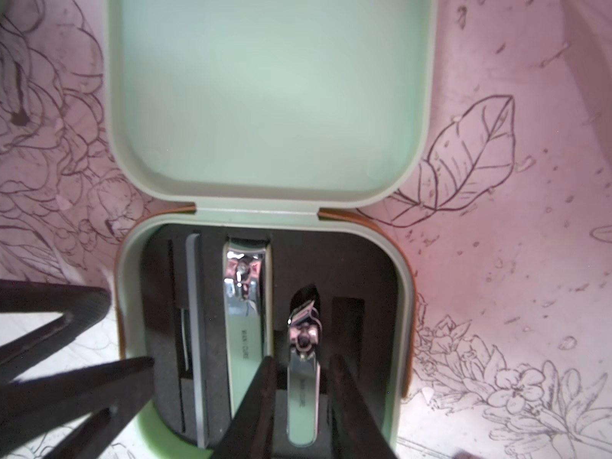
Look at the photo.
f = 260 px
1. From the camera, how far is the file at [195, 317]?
From the look of it, the file at [195, 317] is 101mm from the camera.
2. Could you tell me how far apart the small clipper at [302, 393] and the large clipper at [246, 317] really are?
Between the small clipper at [302, 393] and the large clipper at [246, 317], the distance is 38mm.
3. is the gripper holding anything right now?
No, the gripper doesn't appear to be holding anything.
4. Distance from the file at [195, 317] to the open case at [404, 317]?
Taking depth into account, the open case at [404, 317] and the file at [195, 317] are 79mm apart.
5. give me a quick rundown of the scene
An open mint-green case with a dark insert sits on a pinkish surface printed with flower and leaf line drawings. Inside are two nail clippers with green levers and a long grey file, plus a slim metal tool at the left. Dark gripper fingers reach in from the left and bottom of the view.
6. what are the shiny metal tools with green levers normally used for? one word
Trimming
